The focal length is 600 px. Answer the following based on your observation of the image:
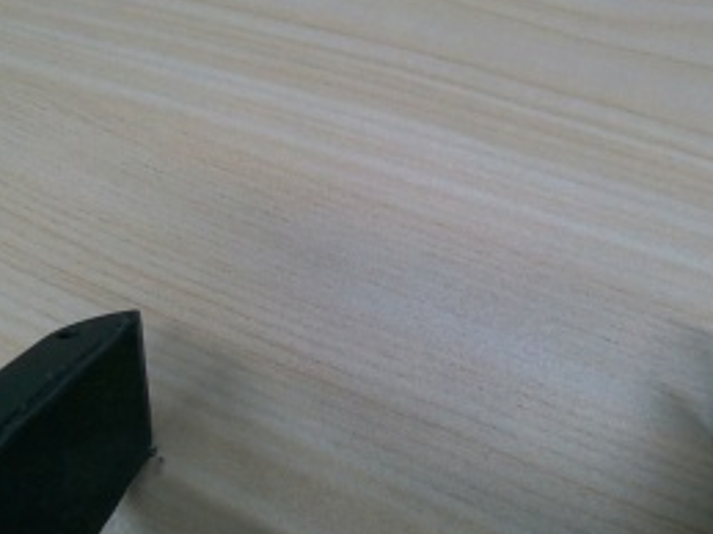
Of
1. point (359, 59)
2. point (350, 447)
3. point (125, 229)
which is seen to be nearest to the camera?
point (350, 447)

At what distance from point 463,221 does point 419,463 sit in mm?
49

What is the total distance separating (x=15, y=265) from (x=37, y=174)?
22mm

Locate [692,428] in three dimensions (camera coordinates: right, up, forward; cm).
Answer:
(5.8, -2.8, 10.1)

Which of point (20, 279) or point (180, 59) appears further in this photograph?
point (180, 59)

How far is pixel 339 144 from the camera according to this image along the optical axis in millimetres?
131

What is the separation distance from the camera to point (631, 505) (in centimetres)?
9.5

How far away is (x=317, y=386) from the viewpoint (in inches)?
4.16

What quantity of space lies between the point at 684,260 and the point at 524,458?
2.07 inches

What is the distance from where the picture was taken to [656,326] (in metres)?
0.110

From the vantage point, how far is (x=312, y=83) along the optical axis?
140 millimetres

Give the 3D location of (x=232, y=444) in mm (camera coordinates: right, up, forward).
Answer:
(-21, -30, 101)

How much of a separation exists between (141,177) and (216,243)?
0.94 inches

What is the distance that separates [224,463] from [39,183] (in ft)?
0.239

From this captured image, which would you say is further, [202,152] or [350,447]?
[202,152]

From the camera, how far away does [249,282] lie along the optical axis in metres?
0.116

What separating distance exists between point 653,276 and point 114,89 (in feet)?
0.407

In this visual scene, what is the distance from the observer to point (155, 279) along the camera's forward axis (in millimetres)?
116

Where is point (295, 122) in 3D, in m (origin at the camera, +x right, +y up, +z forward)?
(-0.013, 0.032, 0.135)

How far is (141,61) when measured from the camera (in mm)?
144

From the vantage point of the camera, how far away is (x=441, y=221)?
12.1cm

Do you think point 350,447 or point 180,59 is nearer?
point 350,447

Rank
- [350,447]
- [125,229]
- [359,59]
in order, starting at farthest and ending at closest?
[359,59] > [125,229] > [350,447]
